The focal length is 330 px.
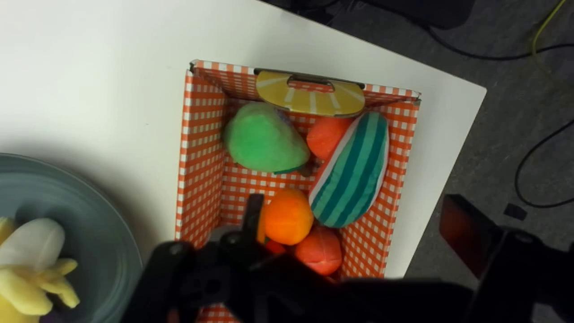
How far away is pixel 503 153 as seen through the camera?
1.184 m

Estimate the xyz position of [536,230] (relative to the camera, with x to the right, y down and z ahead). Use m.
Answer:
(0.960, 0.264, 1.278)

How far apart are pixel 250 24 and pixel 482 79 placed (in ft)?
3.467

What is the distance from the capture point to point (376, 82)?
1.148 feet

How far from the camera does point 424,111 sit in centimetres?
36.0

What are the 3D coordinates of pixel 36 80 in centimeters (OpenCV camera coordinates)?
(-24.8, -8.0, 32.3)

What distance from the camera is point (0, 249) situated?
0.993ft

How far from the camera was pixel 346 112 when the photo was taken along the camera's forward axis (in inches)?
8.96

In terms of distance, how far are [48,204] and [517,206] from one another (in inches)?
56.51

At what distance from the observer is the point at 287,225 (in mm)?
325

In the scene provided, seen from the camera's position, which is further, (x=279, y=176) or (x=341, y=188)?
(x=279, y=176)

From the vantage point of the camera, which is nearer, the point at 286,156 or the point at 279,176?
the point at 286,156

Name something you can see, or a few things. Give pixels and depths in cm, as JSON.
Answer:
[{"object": "green plushie", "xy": [264, 139], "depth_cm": 28.8}, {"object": "watermelon plushie", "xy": [354, 168], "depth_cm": 26.7}, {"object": "red-checkered box", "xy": [200, 152], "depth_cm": 27.8}]

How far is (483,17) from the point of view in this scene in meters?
1.065

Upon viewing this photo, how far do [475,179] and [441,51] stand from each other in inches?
18.80

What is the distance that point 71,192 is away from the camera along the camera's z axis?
1.129 ft

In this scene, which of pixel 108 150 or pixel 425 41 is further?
pixel 425 41

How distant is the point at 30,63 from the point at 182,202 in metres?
0.217
